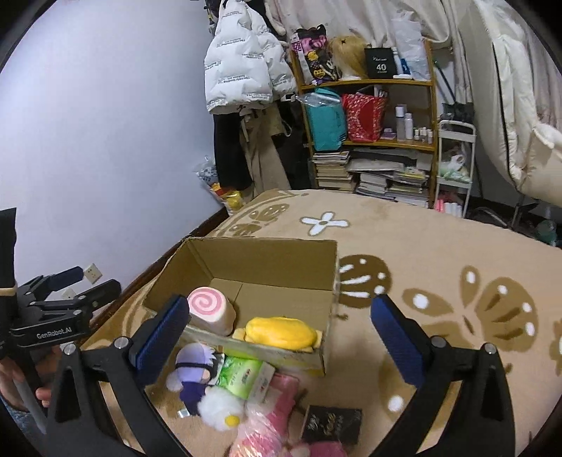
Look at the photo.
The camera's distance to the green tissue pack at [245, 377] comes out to 8.1 inches.
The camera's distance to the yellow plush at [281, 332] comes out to 9.2 inches.
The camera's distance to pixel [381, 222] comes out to 17.3 inches.
